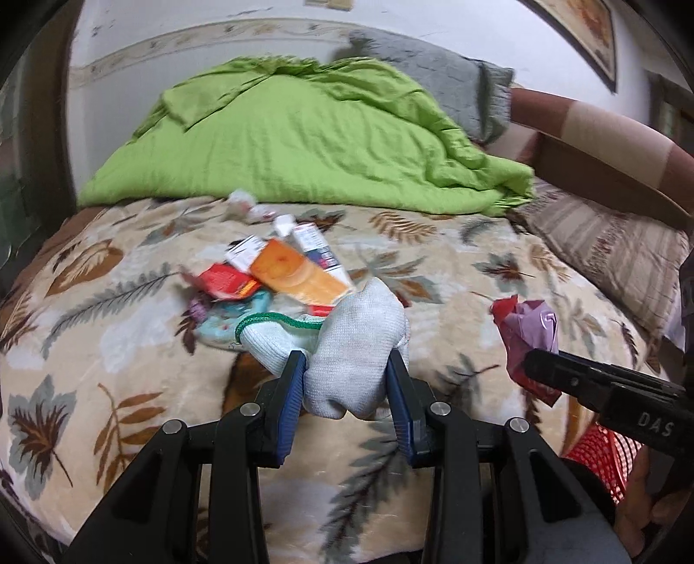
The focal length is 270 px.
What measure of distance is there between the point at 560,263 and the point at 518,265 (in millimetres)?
199

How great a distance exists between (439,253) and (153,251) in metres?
0.454

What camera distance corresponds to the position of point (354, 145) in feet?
1.980

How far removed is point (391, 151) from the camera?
25.33 inches

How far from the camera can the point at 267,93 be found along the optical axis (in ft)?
1.761

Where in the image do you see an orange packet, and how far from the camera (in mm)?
(295, 273), 270 mm

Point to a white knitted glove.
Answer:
[354,347]

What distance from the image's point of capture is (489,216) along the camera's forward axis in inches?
26.38

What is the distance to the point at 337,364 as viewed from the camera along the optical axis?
0.108 m

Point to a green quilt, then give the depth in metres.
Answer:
(304, 143), 0.568 metres

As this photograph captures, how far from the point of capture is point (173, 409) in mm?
165

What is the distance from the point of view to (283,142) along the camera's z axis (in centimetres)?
54.0

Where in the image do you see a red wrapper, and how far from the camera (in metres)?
(226, 282), 0.270 metres

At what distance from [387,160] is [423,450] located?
27.36 inches

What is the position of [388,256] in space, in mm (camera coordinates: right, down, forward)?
(66, -50, 409)

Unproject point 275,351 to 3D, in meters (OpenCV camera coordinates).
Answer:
(-0.035, 0.031, 0.128)

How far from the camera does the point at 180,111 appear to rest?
462 mm

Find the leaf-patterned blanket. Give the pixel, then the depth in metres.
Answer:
(456, 278), 0.378 metres

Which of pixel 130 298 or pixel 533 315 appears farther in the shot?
pixel 130 298

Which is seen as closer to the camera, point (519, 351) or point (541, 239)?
point (519, 351)

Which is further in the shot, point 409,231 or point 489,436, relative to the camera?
point 409,231

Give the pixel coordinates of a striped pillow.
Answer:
(607,256)

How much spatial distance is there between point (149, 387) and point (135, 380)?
1.8 centimetres
